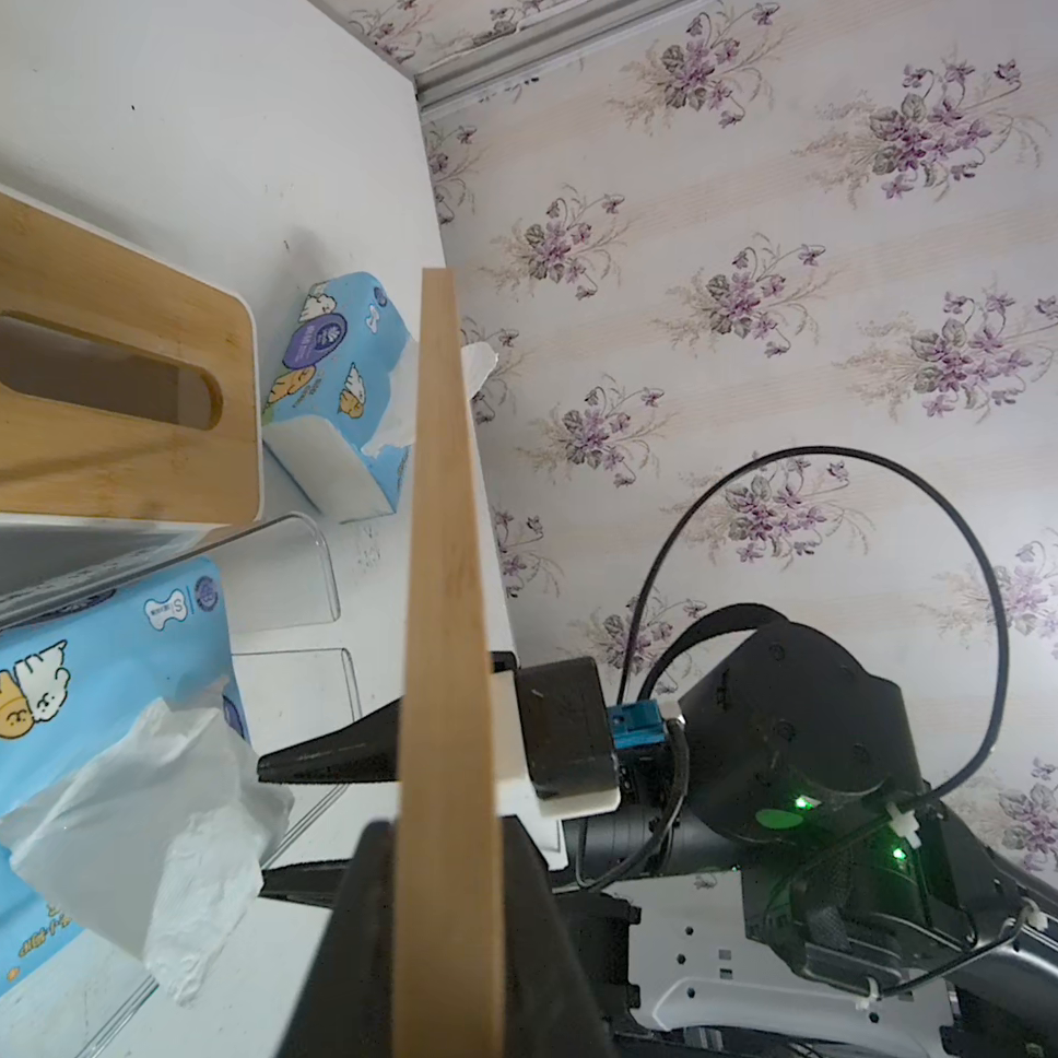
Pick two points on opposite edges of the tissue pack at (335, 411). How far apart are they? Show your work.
Physical span ~ 16.0 cm
Opposite edges: (335, 518), (337, 278)
Apparent span = sqrt((337 - 335)**2 + (518 - 278)**2) = 240 px
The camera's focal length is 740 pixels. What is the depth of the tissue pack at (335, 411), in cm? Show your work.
Depth = focal length * physical span / apparent span = 740 * 16.0 / 240 = 49.3 cm
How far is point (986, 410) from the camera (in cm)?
74.4
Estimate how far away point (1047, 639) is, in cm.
74.8
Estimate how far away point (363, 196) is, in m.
0.667
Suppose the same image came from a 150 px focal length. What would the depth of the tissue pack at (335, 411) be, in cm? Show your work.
Depth = focal length * physical span / apparent span = 150 * 16.0 / 240 = 10.0 cm
